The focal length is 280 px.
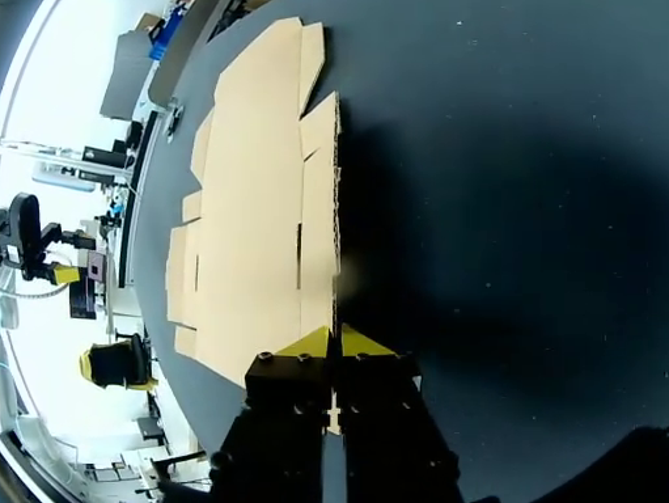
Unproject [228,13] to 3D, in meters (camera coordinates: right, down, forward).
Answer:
(-1.049, -2.271, 1.778)

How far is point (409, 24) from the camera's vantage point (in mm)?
145

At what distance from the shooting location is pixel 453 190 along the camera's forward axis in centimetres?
12.8

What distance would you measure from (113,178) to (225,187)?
53.38 inches

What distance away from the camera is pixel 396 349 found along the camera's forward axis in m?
0.143

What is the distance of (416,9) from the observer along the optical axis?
139 mm

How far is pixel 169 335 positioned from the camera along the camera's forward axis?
397 mm

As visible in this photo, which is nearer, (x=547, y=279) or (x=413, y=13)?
(x=547, y=279)

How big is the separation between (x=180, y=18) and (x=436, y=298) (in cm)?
239.3

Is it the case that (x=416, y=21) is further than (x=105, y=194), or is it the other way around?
(x=105, y=194)

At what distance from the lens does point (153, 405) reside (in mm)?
3486

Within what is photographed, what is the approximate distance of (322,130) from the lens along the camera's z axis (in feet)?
0.595

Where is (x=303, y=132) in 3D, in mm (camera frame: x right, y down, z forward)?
(-24, -88, 193)

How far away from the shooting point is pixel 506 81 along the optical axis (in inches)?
4.18

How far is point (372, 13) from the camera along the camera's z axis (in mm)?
166

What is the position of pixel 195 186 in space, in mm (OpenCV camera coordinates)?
(-196, -88, 347)

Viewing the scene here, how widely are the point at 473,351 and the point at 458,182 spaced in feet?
0.277

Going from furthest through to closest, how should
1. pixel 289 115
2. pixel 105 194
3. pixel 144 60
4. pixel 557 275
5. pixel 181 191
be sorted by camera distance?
pixel 144 60, pixel 105 194, pixel 181 191, pixel 289 115, pixel 557 275

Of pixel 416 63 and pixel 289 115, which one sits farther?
pixel 289 115

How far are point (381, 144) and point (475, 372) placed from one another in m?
0.139

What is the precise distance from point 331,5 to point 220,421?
489 mm

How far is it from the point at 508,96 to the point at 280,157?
0.167 metres

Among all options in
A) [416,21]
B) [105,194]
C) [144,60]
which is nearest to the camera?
[416,21]
